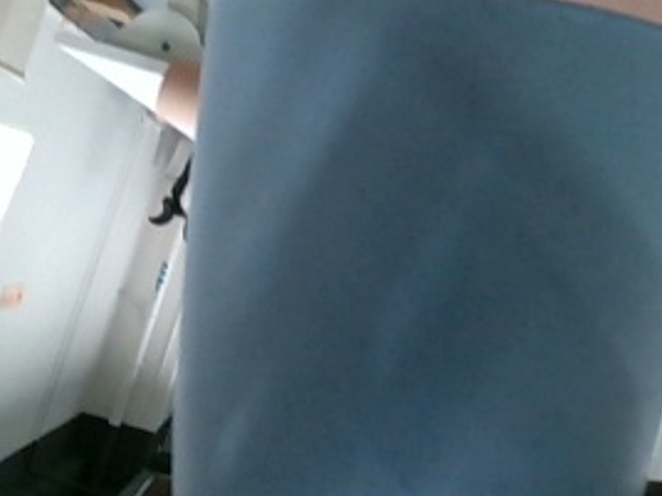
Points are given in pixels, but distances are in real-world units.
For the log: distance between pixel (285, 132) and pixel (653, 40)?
4.6 cm
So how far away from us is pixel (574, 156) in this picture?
11.1 cm
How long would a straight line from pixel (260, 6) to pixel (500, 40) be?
3.1 cm
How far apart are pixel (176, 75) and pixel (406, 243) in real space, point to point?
10.8 cm
